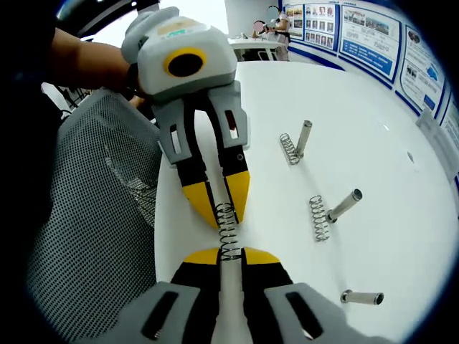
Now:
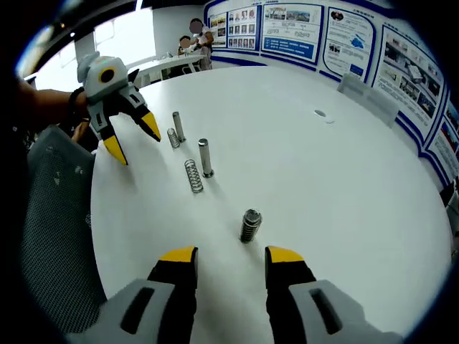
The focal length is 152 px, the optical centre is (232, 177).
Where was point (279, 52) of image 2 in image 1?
[357, 59]
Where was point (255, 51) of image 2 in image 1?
[333, 52]
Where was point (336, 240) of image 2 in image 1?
out of view
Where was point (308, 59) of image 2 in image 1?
[385, 74]
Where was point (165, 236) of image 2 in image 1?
hidden
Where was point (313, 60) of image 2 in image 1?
[390, 77]
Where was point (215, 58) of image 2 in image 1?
[291, 48]
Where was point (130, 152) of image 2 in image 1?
hidden
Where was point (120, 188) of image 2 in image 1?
hidden
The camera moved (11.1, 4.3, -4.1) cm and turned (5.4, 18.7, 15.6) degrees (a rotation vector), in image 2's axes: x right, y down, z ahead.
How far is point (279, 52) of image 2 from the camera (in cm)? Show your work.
Match in image 1: (357, 59)
Lens distortion: too large to triangulate
Depth ≈ 177.7 cm
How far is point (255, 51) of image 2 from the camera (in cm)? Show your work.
Match in image 1: (333, 52)
Lens distortion: too large to triangulate
Depth ≈ 213.2 cm
